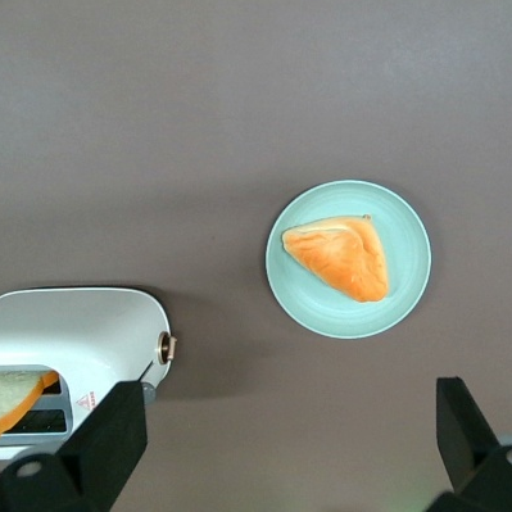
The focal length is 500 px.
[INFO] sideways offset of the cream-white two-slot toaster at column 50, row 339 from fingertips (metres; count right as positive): -0.27
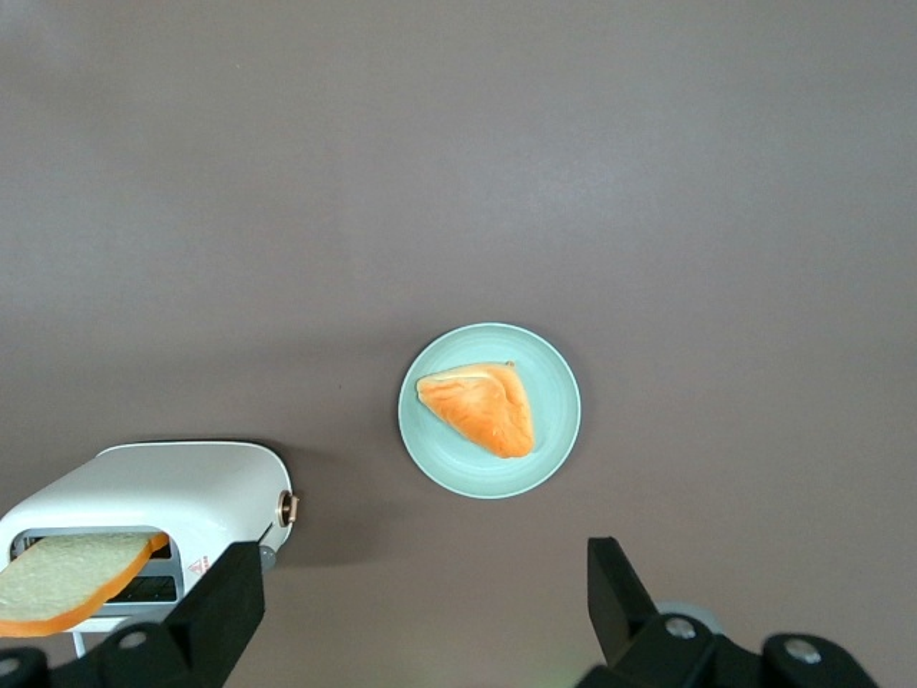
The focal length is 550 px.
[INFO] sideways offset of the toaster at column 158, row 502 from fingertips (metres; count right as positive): -0.26
